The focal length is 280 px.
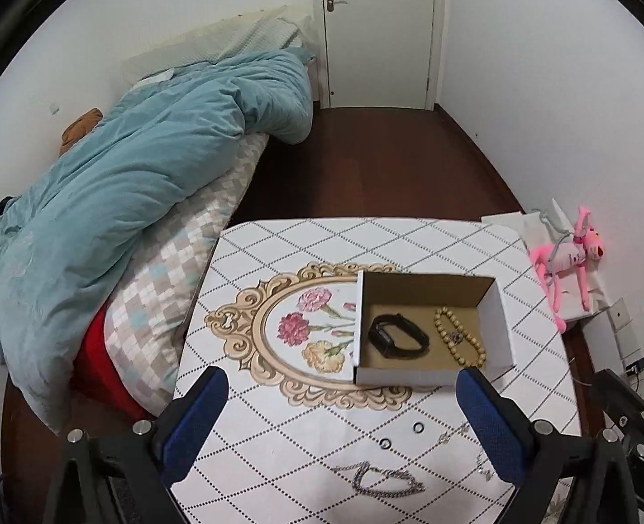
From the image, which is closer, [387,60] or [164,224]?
[164,224]

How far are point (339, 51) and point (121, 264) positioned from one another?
2059mm

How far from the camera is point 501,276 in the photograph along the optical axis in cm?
38.3

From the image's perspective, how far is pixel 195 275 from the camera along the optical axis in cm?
44.6

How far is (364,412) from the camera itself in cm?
28.2

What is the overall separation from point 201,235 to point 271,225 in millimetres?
136

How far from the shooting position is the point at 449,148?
4.981 ft

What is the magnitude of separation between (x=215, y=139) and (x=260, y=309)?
1.191 feet

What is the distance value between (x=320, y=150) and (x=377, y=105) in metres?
0.90

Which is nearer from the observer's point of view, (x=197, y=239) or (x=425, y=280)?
(x=425, y=280)

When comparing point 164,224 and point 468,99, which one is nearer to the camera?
point 164,224

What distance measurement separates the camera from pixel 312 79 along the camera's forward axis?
1.83m

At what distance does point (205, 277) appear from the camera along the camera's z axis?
44.0 cm

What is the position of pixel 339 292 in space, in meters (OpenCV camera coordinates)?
(0.025, 0.043, 0.391)

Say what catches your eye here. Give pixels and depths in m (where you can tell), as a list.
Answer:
- tan bead bracelet (459, 337)
- table (293, 251): 0.448 m
- black wristband (397, 336): 0.338 m
- dark chain bracelet (384, 478)
- teal duvet (135, 170): 0.386 m
- open cardboard box (501, 324): 0.272 m

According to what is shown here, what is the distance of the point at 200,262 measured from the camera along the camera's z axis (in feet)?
1.52

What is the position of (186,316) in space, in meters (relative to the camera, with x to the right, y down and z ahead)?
(-0.224, 0.085, 0.410)

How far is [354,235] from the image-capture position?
1.510 ft
